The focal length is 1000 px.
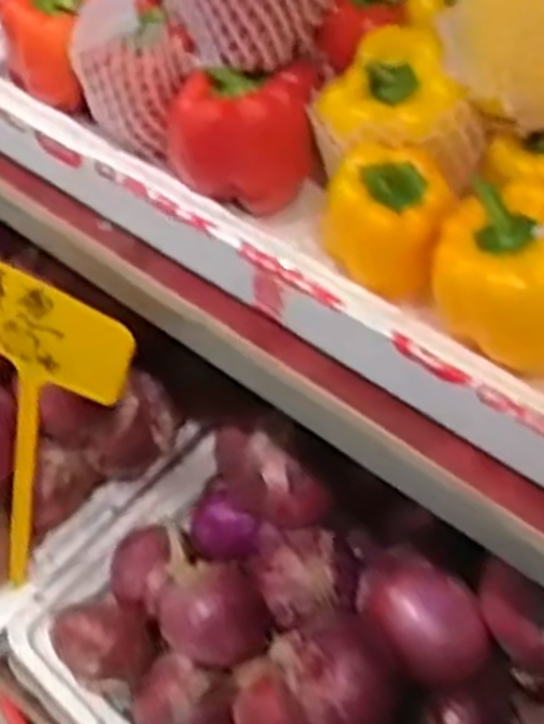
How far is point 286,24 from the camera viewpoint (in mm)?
564

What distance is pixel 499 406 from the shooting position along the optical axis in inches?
21.48

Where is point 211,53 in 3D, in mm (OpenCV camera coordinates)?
(-36, -186, 579)

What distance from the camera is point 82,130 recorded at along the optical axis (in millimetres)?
637

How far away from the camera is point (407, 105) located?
58.7 cm

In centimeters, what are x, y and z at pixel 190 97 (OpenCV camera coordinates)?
(-5.0, -16.3, 59.4)

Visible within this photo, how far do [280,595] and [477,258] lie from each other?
1.178 feet

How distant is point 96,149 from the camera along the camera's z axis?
0.632 m

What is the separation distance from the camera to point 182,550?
83.2 centimetres

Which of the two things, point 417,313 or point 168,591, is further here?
point 168,591

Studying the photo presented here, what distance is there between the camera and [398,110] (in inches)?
23.07

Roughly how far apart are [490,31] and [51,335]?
0.348 metres

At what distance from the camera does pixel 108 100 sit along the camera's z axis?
0.606 metres

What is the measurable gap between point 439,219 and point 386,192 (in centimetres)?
3.4

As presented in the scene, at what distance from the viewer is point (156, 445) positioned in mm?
915

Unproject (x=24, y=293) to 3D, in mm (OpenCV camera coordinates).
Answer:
(-168, -48, 672)

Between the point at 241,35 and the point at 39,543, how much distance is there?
0.534 m

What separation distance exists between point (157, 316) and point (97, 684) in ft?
1.145

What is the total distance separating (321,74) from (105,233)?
176 millimetres

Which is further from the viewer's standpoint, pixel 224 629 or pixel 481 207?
pixel 224 629
